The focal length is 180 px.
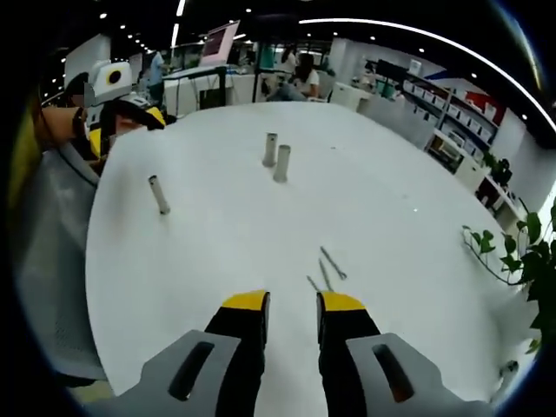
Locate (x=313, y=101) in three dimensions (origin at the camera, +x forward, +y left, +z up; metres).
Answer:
(1.923, -0.319, 1.337)

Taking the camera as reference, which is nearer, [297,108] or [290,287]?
[290,287]

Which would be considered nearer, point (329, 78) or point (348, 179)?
point (348, 179)

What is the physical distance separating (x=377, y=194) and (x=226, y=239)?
29.7 centimetres

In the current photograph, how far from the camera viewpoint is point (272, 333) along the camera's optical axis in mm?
152

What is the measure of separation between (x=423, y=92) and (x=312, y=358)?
561.7cm

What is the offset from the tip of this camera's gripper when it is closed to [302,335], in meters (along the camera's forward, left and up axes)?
(0.028, -0.012, -0.062)

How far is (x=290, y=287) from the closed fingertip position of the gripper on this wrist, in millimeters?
69

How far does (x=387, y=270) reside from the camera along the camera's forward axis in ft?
0.721

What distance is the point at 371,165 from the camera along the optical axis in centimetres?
43.3

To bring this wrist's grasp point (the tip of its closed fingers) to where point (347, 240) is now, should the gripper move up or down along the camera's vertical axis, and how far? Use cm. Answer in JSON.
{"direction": "up", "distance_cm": 2.2}

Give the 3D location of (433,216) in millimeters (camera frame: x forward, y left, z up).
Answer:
(329, -343, -11)

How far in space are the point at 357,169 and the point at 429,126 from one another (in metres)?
0.734

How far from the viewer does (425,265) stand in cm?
23.2

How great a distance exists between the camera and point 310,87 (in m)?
1.800

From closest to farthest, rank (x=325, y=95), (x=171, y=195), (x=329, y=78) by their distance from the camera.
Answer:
(x=171, y=195)
(x=325, y=95)
(x=329, y=78)

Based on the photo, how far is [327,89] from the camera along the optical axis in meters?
2.110

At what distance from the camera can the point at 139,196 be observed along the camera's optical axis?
24.6 centimetres

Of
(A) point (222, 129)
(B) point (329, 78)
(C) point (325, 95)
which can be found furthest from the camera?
(B) point (329, 78)

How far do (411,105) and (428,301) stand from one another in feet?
17.909

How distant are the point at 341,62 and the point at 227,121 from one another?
222.94 inches

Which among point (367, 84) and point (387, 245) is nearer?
point (387, 245)

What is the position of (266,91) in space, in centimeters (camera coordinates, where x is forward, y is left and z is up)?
(201.3, 26.5, 155.9)

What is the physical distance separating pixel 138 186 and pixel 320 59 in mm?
6601

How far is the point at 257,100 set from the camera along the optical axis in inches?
72.15

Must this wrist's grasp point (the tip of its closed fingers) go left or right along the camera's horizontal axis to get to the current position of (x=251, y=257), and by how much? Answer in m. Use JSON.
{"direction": "left", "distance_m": 0.046}

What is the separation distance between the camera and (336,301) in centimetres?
9.3
